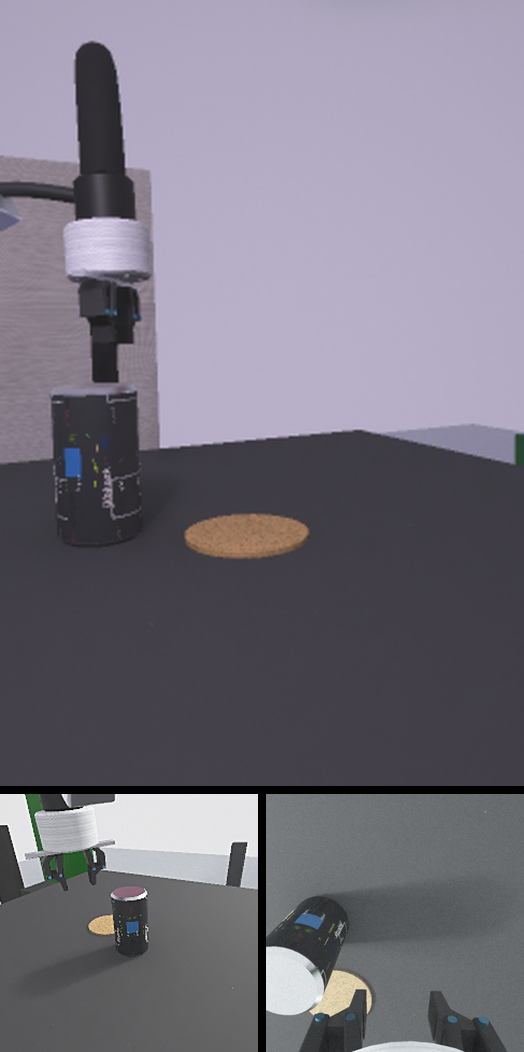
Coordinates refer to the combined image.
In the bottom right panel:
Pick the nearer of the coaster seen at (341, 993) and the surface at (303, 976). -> Should be the surface at (303, 976).
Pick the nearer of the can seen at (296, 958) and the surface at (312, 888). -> Should be the can seen at (296, 958).
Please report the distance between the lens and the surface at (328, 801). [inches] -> 9.4 in.
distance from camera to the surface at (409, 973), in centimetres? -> It's 32.5 cm away.
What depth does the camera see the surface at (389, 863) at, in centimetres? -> Roughly 26.5 cm from the viewpoint.
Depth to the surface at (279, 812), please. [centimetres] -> 24.3 cm from the camera.
